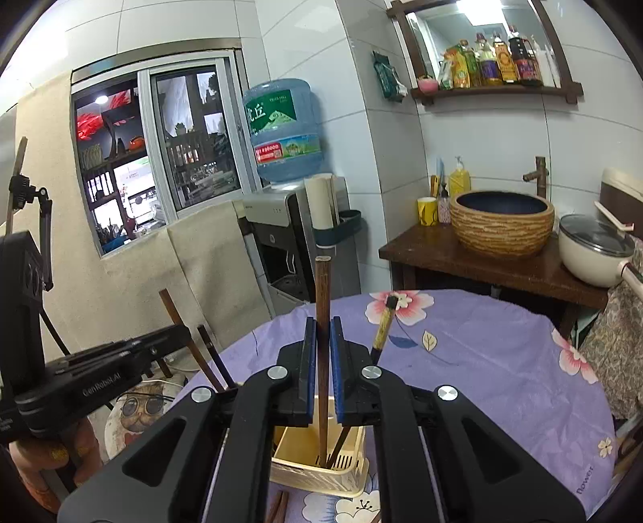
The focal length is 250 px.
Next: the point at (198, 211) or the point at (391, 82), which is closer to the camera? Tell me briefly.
The point at (391, 82).

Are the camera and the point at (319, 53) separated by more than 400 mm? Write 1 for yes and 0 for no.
1

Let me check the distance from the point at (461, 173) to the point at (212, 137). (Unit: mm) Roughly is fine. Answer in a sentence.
They're about 1101 mm apart.

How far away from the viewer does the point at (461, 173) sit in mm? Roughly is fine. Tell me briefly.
Looks like 861 mm.

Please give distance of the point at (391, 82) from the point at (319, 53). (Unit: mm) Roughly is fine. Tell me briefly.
296 mm

